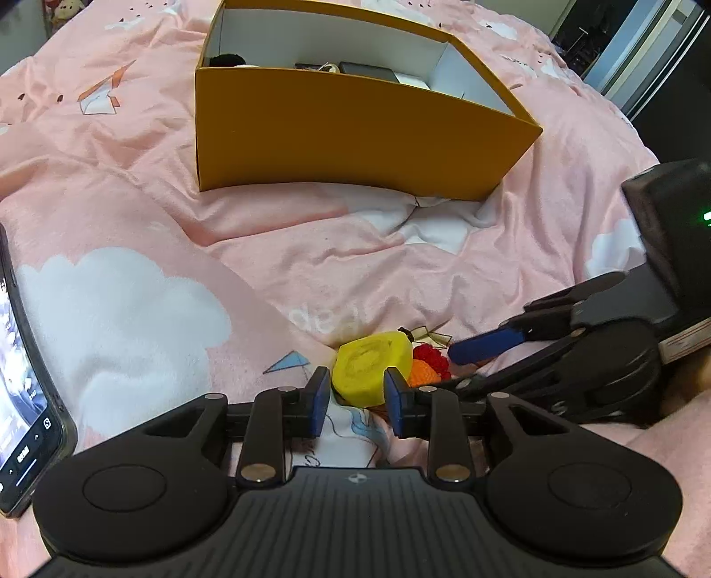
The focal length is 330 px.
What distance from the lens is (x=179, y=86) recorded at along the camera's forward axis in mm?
256

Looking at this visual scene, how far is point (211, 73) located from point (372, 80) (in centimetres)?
10.0

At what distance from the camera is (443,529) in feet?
0.15

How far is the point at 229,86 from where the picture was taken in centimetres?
15.8

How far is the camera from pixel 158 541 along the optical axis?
0.04 metres

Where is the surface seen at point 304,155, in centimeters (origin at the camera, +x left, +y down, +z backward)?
(3.5, -10.5, -22.6)

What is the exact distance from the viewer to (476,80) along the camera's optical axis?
0.29m

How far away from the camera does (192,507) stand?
0.05 metres

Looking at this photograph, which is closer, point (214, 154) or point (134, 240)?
point (134, 240)

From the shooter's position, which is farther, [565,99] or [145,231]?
[565,99]

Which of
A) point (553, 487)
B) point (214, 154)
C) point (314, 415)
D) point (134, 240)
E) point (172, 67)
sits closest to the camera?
point (553, 487)

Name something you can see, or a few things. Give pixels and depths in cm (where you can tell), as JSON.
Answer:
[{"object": "black smartphone", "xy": [22, 391]}, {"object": "yellow round plastic tape measure", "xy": [372, 369]}, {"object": "pink cloud-print duvet", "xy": [311, 267], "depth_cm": 22.9}, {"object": "open orange cardboard box", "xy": [356, 134], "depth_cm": 21.9}]

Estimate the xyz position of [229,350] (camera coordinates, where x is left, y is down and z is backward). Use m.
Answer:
(0.051, 0.021, -0.131)

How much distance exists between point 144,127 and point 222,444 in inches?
10.84

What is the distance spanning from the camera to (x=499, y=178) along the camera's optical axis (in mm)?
297

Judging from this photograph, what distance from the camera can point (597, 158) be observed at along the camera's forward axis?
256mm

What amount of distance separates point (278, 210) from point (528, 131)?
0.23m

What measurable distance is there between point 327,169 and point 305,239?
0.06 metres
